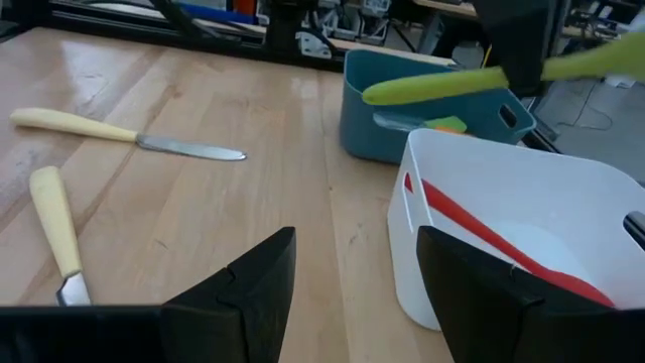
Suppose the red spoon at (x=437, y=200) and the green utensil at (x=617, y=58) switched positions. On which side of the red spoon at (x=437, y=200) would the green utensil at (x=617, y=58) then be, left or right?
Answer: Left
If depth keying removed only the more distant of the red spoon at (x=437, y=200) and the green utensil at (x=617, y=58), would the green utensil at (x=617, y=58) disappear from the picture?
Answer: No
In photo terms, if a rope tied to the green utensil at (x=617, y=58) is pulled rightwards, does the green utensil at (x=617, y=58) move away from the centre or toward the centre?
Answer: Away from the centre
